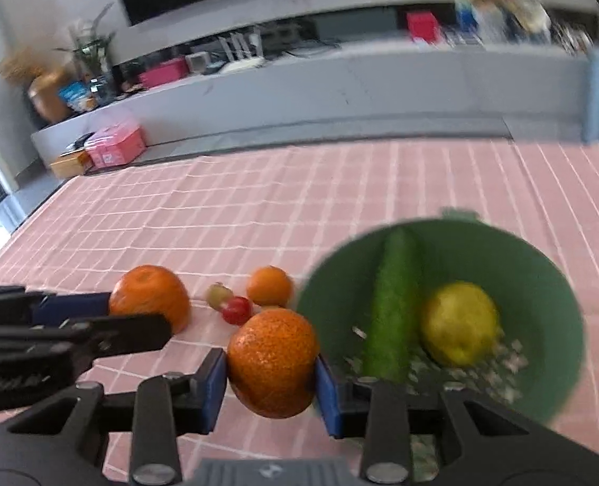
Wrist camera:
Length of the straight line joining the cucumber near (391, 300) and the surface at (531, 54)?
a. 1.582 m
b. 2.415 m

a.

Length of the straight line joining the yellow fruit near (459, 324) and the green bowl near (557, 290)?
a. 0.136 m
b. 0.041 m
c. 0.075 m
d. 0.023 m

c.

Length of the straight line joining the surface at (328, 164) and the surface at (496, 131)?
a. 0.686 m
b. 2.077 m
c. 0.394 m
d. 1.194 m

d.

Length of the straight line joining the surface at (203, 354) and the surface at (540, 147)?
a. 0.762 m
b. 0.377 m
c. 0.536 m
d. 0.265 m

c.

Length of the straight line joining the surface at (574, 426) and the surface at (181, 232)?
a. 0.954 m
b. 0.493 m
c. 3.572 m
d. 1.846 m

b.

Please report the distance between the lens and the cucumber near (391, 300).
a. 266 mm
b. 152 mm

a.

